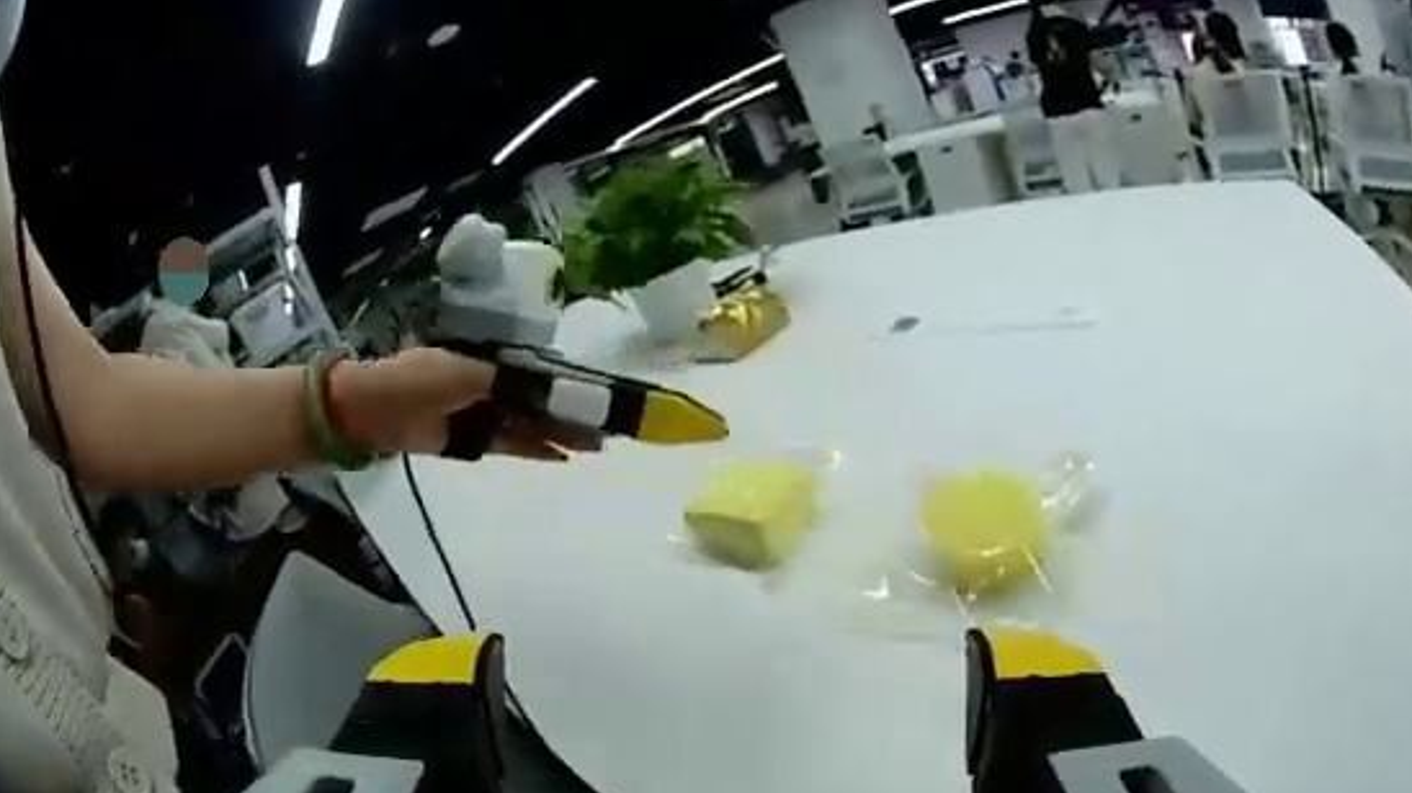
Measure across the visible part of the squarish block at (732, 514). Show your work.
True size ≈ 9.9 cm
Edge pixels: (684, 514), (812, 514)
Size in the image = 812 − 684 = 128 px
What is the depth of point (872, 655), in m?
0.283
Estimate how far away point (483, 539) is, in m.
0.611
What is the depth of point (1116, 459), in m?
0.319
